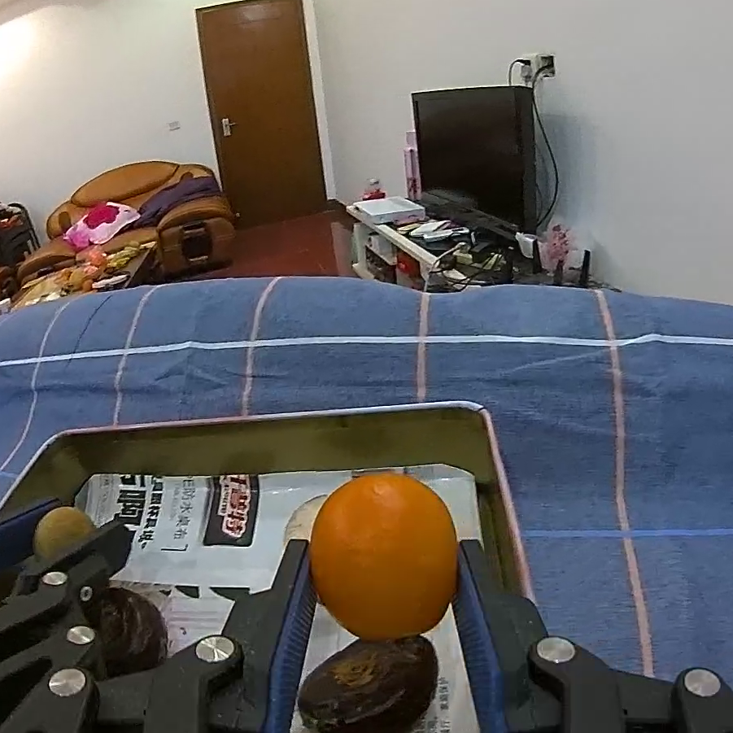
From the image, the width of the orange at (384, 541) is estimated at 3.2 centimetres.
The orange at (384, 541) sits 10.3 centimetres from the camera.
